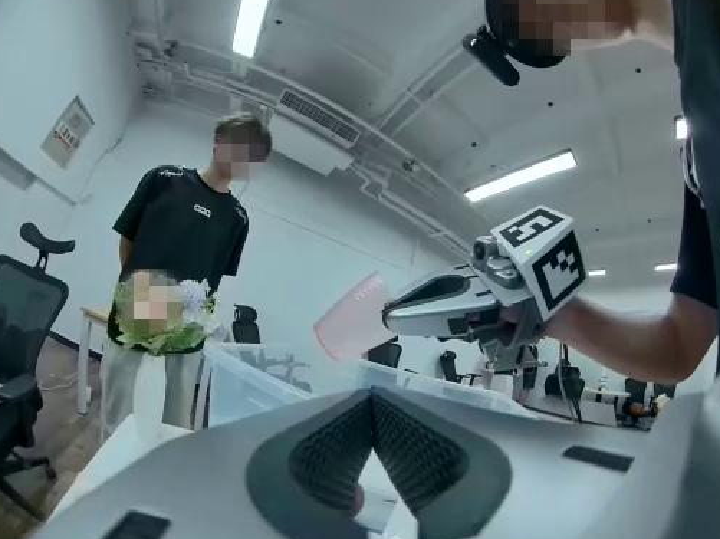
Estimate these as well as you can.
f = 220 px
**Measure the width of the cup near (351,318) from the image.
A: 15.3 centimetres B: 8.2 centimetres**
B

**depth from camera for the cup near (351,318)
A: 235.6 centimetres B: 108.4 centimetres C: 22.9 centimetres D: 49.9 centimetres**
C

